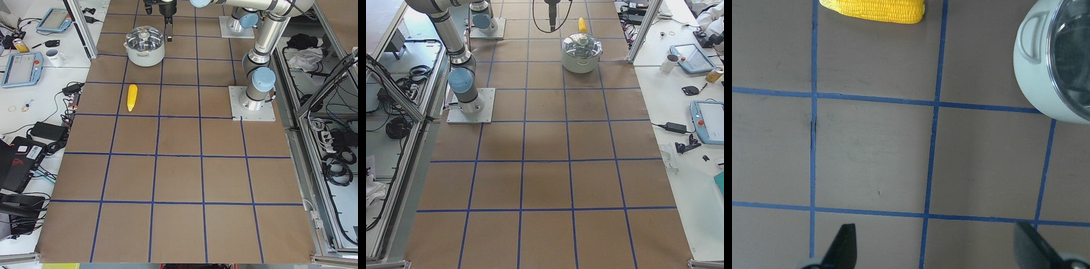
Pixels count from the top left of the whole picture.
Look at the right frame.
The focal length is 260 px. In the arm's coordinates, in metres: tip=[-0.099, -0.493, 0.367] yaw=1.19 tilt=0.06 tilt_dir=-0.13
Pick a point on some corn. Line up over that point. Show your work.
Corn: pixel (878, 8)
Spot straight below the gripper: (916, 135)
Error right in the image ≈ -0.065 m
Error up in the image ≈ 0.226 m
Image right, in the arm's axes = (cos(yaw), sin(yaw)) = (cos(1.19), sin(1.19)) = (0.372, 0.928)
Image up, in the arm's axes = (-sin(yaw), cos(yaw)) = (-0.928, 0.372)
Move = error right × image right + error up × image up = -0.065 × (0.372, 0.928) + 0.226 × (-0.928, 0.372) = (-0.234, 0.024) m
Target = tip + move = (-0.099, -0.493) + (-0.234, 0.024) = (-0.333, -0.469) m
Distance to move = √((-0.234)² + 0.024²) = 0.235 m
Lined up before moving (within 0.02 m)? 0.235 ≥ 0.02, so no
